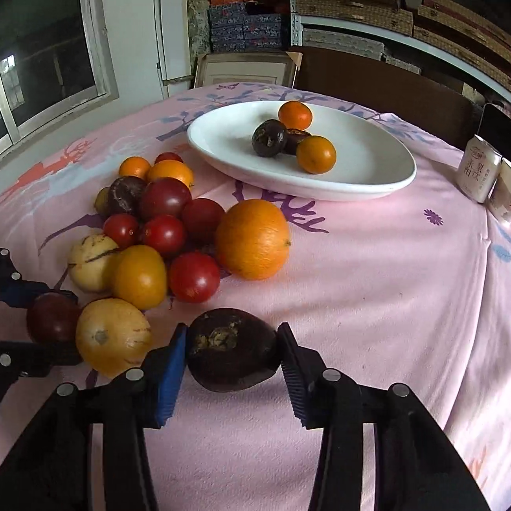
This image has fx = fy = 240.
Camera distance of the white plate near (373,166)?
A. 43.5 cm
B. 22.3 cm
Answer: B
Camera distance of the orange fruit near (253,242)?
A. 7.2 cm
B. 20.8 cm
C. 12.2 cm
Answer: C
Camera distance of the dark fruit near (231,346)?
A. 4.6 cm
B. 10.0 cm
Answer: B
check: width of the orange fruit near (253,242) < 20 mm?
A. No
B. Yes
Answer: A
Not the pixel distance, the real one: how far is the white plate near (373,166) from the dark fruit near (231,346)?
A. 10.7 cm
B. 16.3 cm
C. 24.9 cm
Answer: C
